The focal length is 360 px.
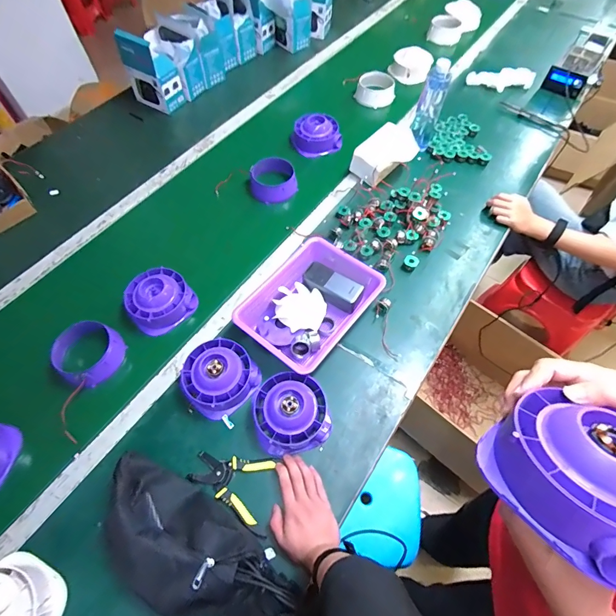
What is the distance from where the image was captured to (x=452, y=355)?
143.7 centimetres

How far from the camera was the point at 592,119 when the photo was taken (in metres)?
1.828

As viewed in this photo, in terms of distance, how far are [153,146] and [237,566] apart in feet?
3.587

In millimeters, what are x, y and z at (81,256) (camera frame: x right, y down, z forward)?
(-549, -124, 848)

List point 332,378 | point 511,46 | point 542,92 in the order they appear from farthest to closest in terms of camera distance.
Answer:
1. point 511,46
2. point 542,92
3. point 332,378

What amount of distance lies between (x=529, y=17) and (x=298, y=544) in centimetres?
189.0

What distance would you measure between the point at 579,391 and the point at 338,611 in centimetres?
28.8

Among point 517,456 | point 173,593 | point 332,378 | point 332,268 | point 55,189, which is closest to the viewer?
point 517,456

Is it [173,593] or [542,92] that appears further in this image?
[542,92]

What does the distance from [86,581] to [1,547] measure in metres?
0.147

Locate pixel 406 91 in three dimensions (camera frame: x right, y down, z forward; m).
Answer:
(0.332, -0.732, 1.215)

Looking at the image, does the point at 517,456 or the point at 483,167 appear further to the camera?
the point at 483,167

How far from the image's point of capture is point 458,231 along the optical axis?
0.867m

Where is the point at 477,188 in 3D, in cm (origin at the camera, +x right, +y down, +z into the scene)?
(44.8, -31.7, 95.7)

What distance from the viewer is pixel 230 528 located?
0.545 metres

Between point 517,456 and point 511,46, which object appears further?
point 511,46

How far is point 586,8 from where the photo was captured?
142.6cm

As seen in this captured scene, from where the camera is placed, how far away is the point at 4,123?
189.5 cm

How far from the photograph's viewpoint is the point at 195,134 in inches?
44.98

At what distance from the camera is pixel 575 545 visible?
27.4 cm

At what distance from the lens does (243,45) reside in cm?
119.2

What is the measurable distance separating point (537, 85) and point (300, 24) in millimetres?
804

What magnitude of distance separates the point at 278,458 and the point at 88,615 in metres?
0.344
